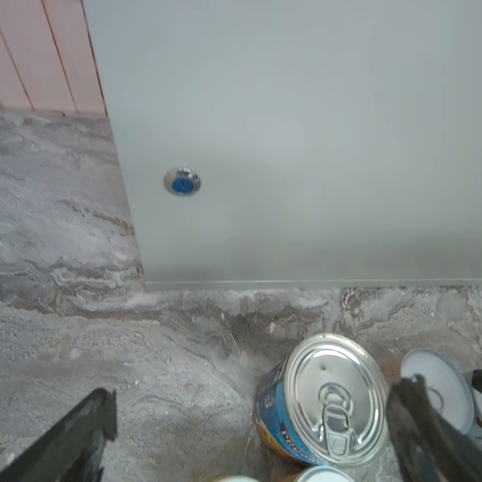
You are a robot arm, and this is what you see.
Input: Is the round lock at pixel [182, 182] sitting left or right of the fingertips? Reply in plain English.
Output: To grasp the round lock at pixel [182, 182], the jaws have to slide left.
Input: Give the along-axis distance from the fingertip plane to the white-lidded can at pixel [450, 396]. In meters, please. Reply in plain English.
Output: The white-lidded can at pixel [450, 396] lies ahead of the gripper tips, along the gripper axis, by 0.119 m.
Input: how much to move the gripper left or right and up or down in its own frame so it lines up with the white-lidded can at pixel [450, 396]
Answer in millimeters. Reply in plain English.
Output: Aligning the claw with the white-lidded can at pixel [450, 396] in gripper coordinates takes 204 mm right and 164 mm down.
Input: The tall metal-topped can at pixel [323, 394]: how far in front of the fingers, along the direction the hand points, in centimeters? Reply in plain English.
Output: Looking down the gripper's axis, the fingertips are behind the tall metal-topped can at pixel [323, 394] by 7.8 cm.
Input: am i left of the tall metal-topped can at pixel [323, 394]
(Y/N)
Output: Y.
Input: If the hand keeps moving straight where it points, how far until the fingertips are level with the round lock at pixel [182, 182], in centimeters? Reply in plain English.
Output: The round lock at pixel [182, 182] lies ahead of the gripper tips, along the gripper axis, by 14.2 cm.
